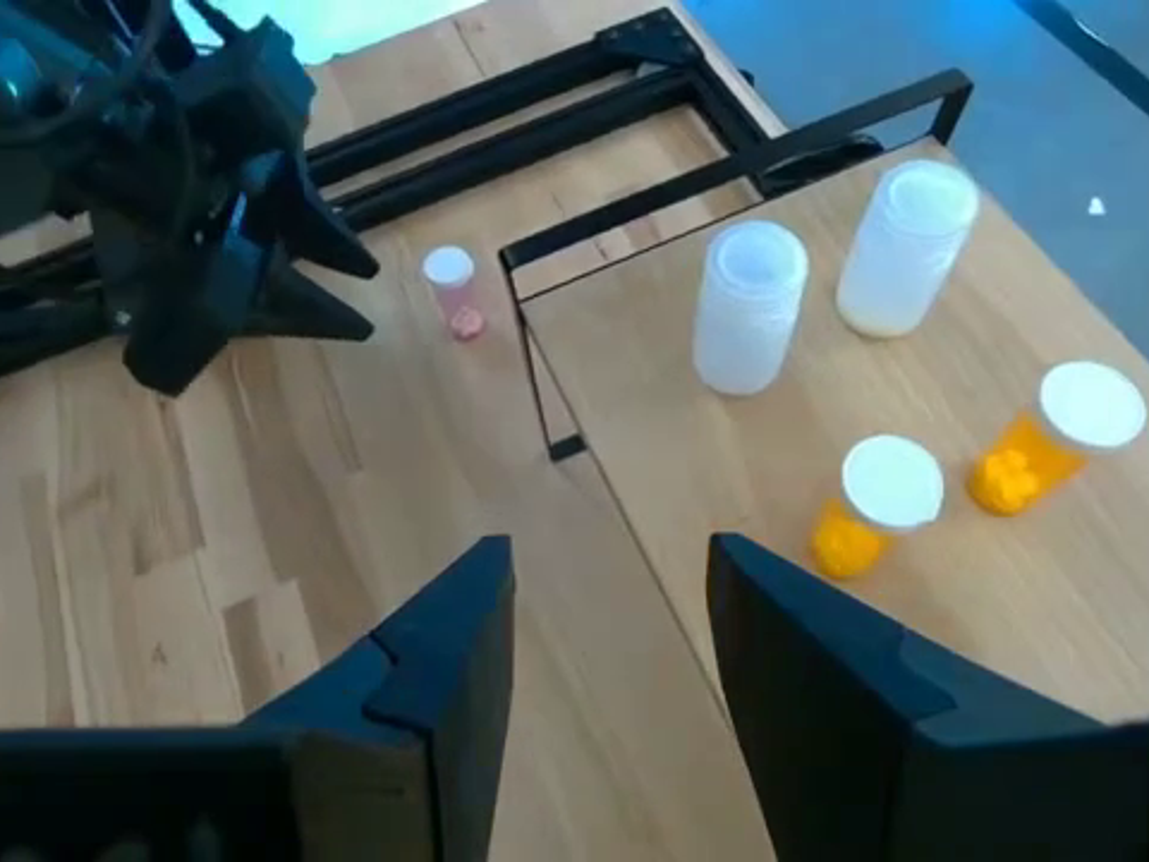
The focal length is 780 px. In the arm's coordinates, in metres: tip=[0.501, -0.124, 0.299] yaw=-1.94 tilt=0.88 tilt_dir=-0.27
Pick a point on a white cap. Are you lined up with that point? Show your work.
White cap: pixel (1090, 396)
Where the gripper would land if it went straight down: (648, 777)
Gap right in the image ≈ 0.128 m
Gap up in the image ≈ 0.074 m
Image right, in the arm's axes = (cos(yaw), sin(yaw)) = (cos(-1.94), sin(-1.94)) = (-0.361, -0.933)
Image up, in the arm's axes = (-sin(yaw), cos(yaw)) = (0.933, -0.361)
Move = gap right · image right + gap up · image up = 0.128 · (-0.361, -0.933) + 0.074 · (0.933, -0.361) = (0.023, -0.146) m
New position = tip + move = (0.501, -0.124) + (0.023, -0.146) = (0.524, -0.270) m
Length of the move = √(0.023² + (-0.146)²) = 0.148 m
Lined up (within 0.02 m)? 0.148 ≥ 0.02, so no
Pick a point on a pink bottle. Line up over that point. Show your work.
Pink bottle: pixel (446, 264)
Where the gripper would land if it went straight down: (648, 777)
Gap right in the image ≈ -0.098 m
Gap up in the image ≈ 0.260 m
Image right, in the arm's axes = (cos(yaw), sin(yaw)) = (cos(-1.94), sin(-1.94)) = (-0.361, -0.933)
Image up, in the arm's axes = (-sin(yaw), cos(yaw)) = (0.933, -0.361)
Move = gap right · image right + gap up · image up = -0.098 · (-0.361, -0.933) + 0.260 · (0.933, -0.361) = (0.278, -0.002) m
New position = tip + move = (0.501, -0.124) + (0.278, -0.002) = (0.779, -0.126) m
Length of the move = √(0.278² + (-0.002)²) = 0.278 m
Lined up to begin with (within 0.02 m)? 0.278 ≥ 0.02, so no
